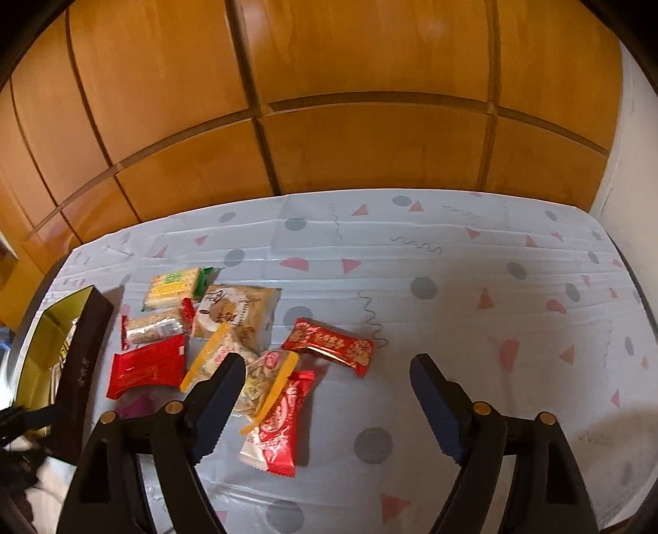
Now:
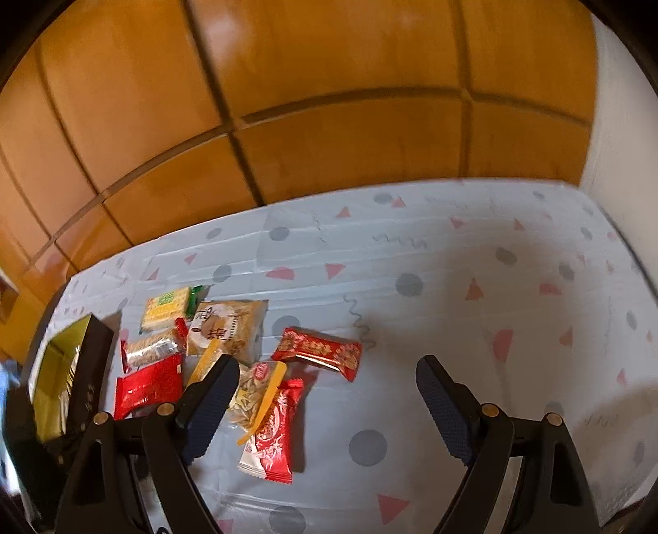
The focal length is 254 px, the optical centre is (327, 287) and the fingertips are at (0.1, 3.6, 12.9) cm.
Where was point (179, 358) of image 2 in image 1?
[183, 339]
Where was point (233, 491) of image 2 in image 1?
[230, 481]
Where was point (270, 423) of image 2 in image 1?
[276, 414]
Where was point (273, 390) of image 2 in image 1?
[283, 381]
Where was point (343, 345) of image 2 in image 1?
[356, 341]
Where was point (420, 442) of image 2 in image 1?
[425, 443]
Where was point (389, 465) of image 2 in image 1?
[394, 464]
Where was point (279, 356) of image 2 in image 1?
[290, 346]
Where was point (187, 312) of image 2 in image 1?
[195, 293]
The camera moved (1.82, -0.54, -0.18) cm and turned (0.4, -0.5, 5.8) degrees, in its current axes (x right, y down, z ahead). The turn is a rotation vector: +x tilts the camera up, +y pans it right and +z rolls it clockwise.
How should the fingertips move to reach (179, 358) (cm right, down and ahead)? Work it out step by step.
Same point in image 1: (183, 339)
Lens distortion: too large to triangulate
Estimated depth ≈ 24.3 cm
Right of the camera ≈ -16.7 cm
Down from the camera ≈ 8.0 cm
From the fingertips = (right, down, depth) - fingertips = (-16.7, 8.0, 24.3) - (0.1, 3.6, 12.9) = (-16.8, 4.4, 11.4) cm
If I closed now, would that point be between the fingertips? no
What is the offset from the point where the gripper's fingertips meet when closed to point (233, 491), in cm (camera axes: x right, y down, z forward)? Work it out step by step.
Same point in image 1: (230, 481)
Lens distortion: too large to triangulate
Estimated depth ≈ 15.2 cm
Right of the camera ≈ -8.0 cm
Down from the camera ≈ 17.3 cm
From the fingertips = (right, down, depth) - fingertips = (-8.0, 17.3, 15.2) - (0.1, 3.6, 12.9) = (-8.1, 13.7, 2.3) cm
If I closed now, would that point be between the fingertips? no
